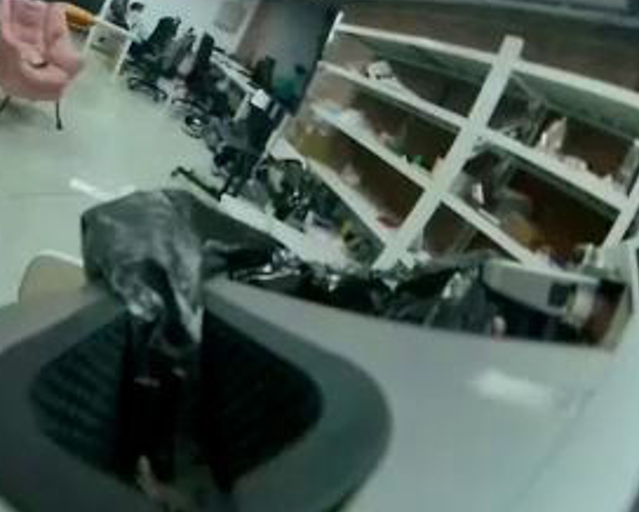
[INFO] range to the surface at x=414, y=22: 3.67m.
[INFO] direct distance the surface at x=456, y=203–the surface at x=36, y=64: 2.94m.
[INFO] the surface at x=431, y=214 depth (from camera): 2.40m.
